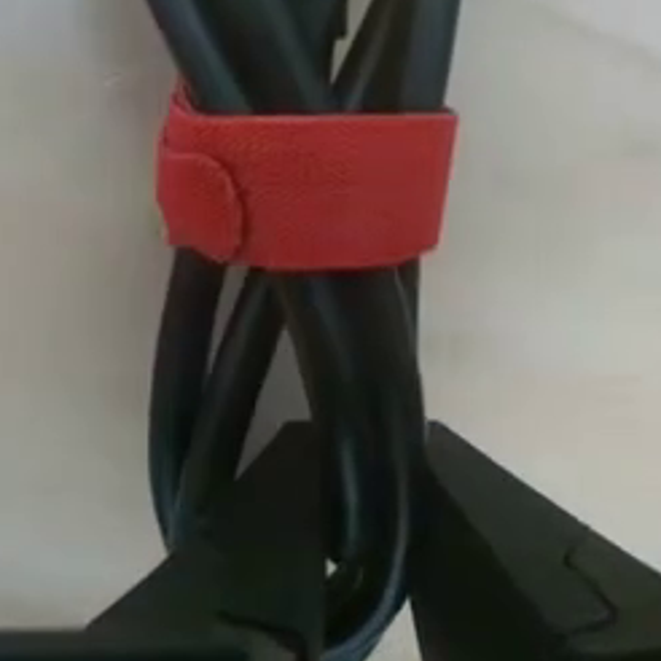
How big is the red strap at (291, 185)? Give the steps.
Physical size ≈ 2.7 cm
Edges: (157, 175), (444, 198)
Apparent size = √((444 − 157)² + (198 − 175)²) = 288 px
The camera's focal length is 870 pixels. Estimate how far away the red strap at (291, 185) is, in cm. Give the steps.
Distance from the camera = focal length × physical size / apparent size = 870 × 2.7 / 288 = 8.2 cm
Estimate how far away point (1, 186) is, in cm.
10.7
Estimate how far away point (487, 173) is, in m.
0.123
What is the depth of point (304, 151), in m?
0.077
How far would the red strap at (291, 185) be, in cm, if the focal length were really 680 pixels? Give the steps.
Distance from the camera = focal length × physical size / apparent size = 680 × 2.7 / 288 = 6.4 cm
